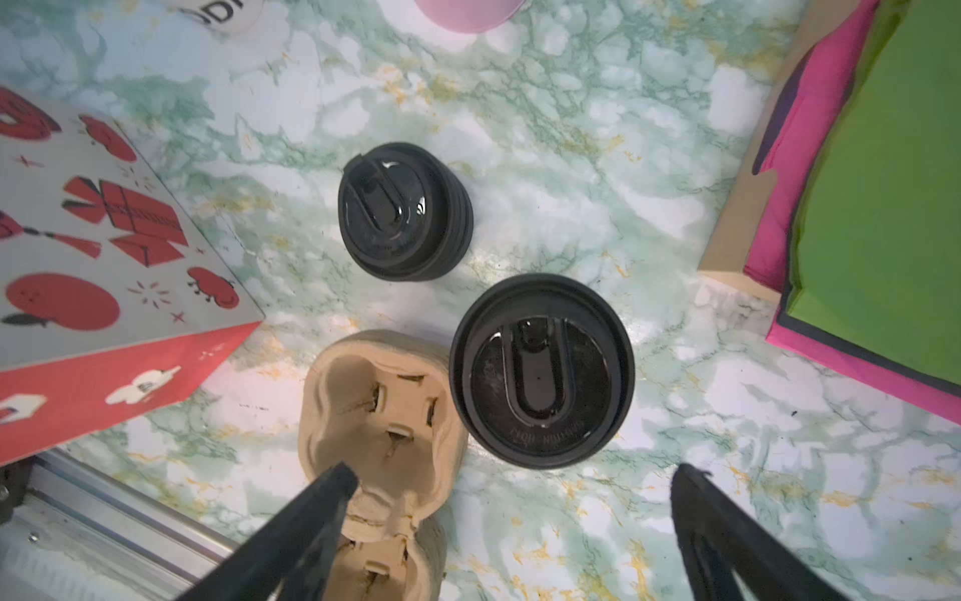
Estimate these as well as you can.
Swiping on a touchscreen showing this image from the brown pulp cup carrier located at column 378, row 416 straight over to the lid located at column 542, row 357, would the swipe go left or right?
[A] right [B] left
A
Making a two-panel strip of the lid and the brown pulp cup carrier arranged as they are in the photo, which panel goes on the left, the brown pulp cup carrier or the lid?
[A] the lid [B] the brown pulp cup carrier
B
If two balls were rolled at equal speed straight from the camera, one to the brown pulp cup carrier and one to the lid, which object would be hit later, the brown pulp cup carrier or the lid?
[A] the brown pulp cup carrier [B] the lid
A
